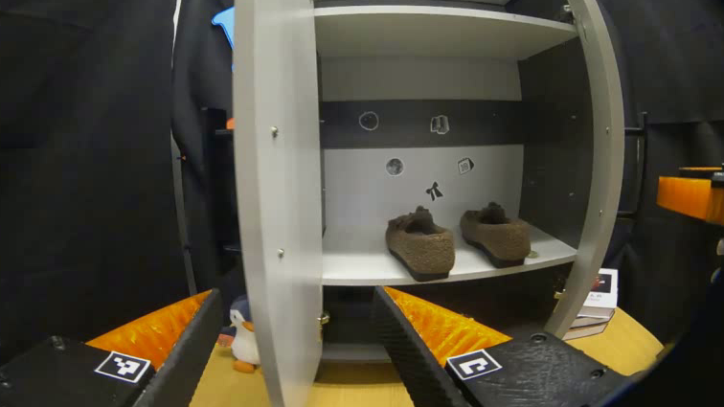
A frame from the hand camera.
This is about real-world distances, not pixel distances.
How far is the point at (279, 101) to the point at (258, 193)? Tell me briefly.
About 3.6 inches, straight-line.
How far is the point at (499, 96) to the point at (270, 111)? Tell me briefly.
About 26.5 inches, straight-line.
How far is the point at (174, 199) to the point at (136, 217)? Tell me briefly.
About 9.4 inches, straight-line.
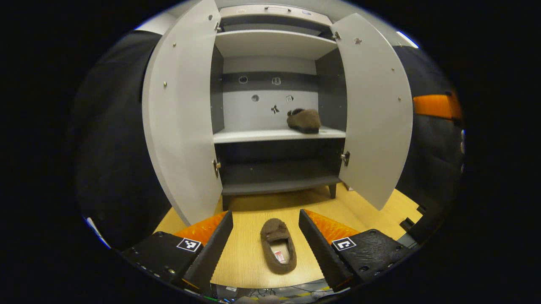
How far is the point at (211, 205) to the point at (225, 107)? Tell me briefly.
About 20.3 inches, straight-line.
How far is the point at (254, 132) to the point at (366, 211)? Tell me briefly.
About 23.9 inches, straight-line.
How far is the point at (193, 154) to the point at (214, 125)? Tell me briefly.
About 9.0 inches, straight-line.
